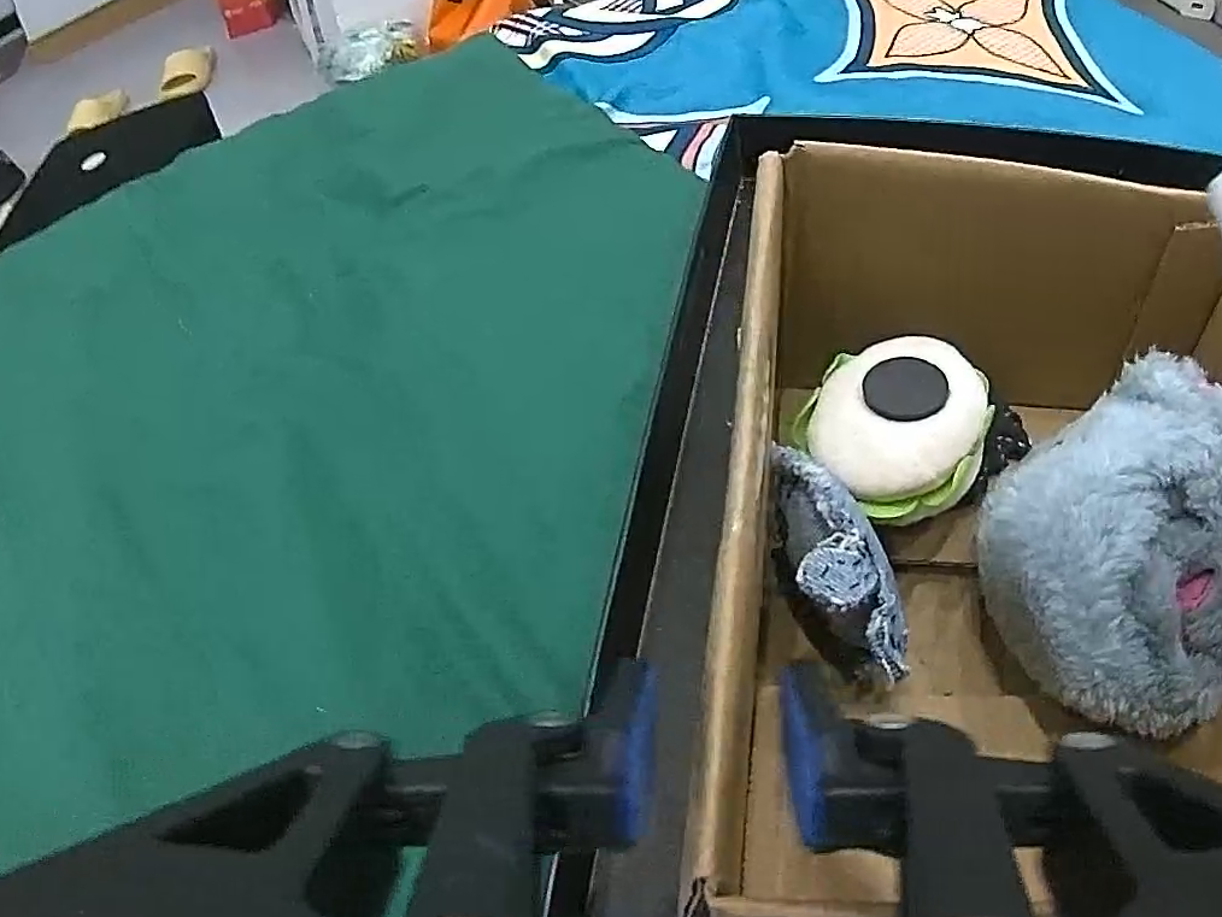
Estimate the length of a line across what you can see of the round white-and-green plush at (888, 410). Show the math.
Actual span ≈ 5.4 cm
Endpoints: (835, 360), (971, 488)
Apparent span = √((971 − 835)² + (488 − 360)²) = 187 px
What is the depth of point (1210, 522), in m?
0.196
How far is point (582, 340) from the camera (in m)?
0.350
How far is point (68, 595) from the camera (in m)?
0.283
